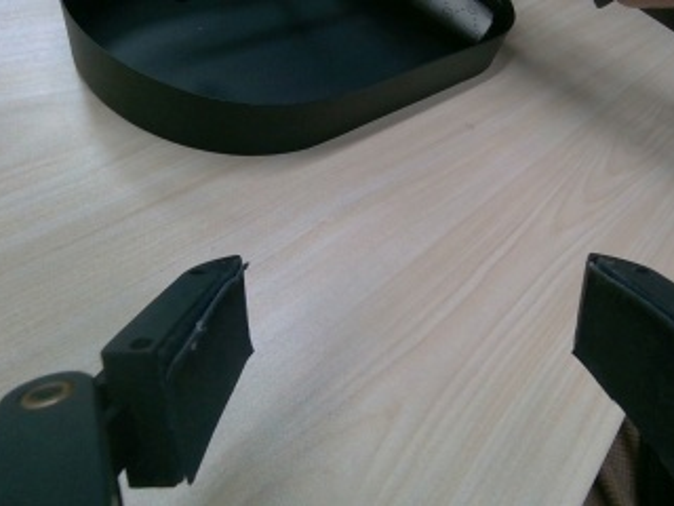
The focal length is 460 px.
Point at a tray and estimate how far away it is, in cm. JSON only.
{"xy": [239, 76], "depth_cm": 23.9}
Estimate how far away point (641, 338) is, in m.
0.078
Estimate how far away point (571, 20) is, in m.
0.427
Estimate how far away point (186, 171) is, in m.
0.195
